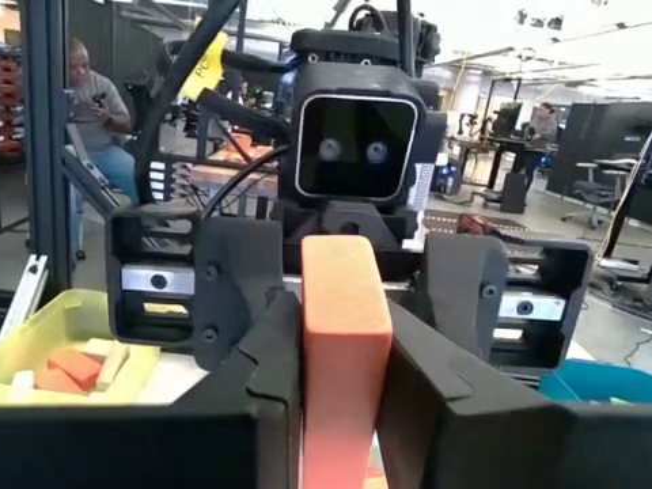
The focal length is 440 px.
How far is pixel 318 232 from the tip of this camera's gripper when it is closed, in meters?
0.067

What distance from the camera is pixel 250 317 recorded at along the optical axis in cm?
15.0

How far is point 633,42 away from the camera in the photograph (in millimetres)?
4429

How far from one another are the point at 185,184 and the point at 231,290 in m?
1.818

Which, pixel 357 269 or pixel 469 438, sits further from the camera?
pixel 357 269

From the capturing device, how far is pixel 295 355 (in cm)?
7.4

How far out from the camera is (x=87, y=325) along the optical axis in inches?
19.05

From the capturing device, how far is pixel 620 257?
4052 mm

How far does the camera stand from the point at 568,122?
14.920 feet

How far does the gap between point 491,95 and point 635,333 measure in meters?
2.713

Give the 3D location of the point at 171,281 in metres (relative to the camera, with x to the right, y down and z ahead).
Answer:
(-0.059, 0.014, 0.163)

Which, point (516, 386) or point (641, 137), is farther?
point (641, 137)

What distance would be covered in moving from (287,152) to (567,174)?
4959 millimetres

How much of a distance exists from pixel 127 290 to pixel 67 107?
14.07 inches

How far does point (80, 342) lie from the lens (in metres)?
0.480

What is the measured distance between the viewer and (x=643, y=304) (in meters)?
3.480

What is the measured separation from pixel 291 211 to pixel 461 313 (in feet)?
0.238

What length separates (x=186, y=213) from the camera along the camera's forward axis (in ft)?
0.538

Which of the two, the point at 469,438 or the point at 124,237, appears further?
the point at 124,237

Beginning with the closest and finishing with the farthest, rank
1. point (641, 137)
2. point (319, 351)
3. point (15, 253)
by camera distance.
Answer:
point (319, 351) < point (15, 253) < point (641, 137)

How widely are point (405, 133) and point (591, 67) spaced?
5.377 meters

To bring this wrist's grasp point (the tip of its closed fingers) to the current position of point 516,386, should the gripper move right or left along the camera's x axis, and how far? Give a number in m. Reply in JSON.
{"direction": "right", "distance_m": 0.027}

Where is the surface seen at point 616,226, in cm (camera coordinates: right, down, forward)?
(239.8, -15.3, 385.8)

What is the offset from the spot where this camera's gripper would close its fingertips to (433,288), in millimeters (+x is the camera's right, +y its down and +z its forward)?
(34, -4, 35)

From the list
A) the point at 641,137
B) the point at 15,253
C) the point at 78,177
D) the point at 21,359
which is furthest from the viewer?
the point at 641,137

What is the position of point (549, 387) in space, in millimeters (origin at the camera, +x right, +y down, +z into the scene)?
(243, 157, 502)

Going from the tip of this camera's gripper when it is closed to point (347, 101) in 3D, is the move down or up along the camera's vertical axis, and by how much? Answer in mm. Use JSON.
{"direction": "up", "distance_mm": 70}
